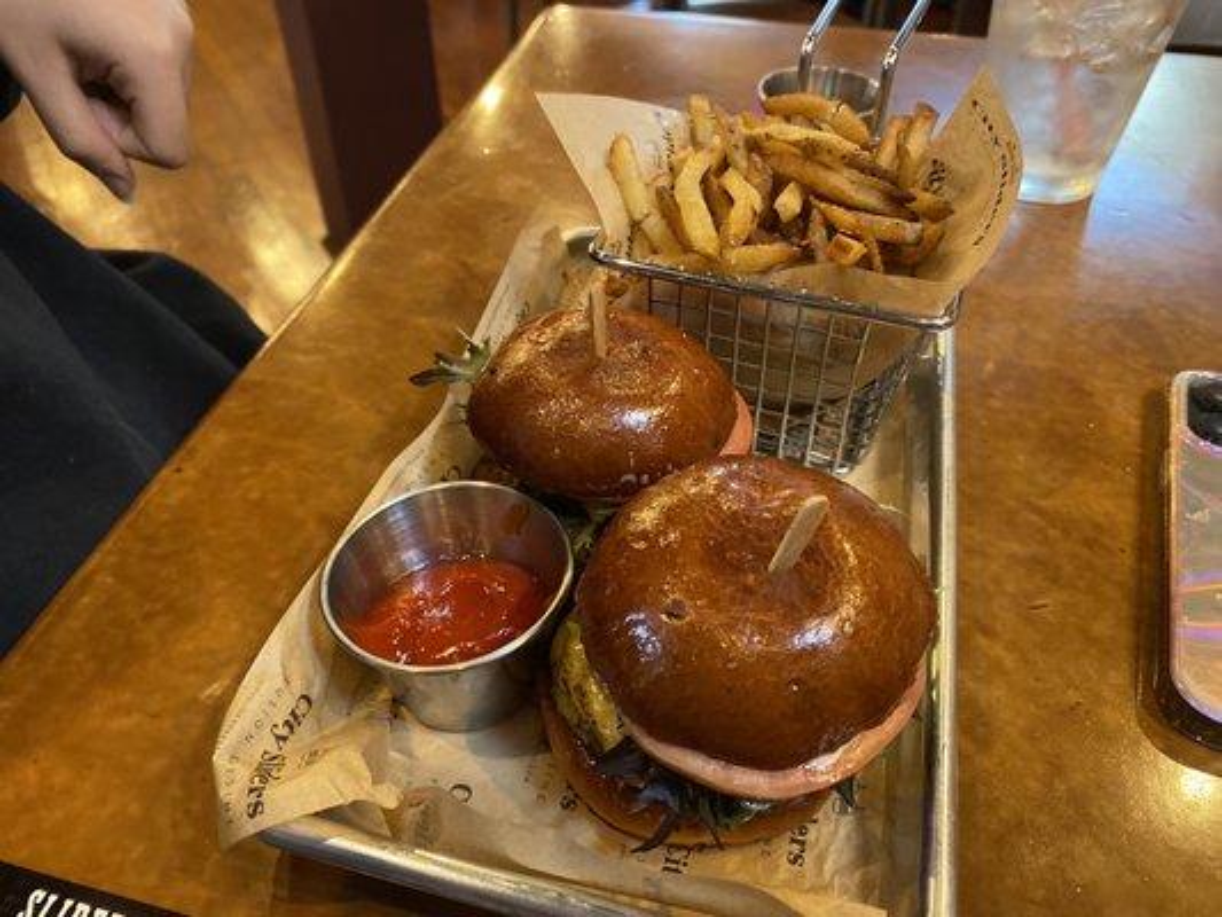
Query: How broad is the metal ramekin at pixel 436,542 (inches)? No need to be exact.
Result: around 3 in
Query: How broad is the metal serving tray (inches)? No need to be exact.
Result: around 8 in
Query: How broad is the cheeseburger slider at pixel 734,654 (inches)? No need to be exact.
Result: around 3 in
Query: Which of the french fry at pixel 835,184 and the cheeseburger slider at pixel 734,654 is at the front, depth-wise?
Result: the cheeseburger slider
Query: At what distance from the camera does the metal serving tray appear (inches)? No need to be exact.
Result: around 17 in
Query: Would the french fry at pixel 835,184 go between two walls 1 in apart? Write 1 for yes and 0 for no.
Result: 1
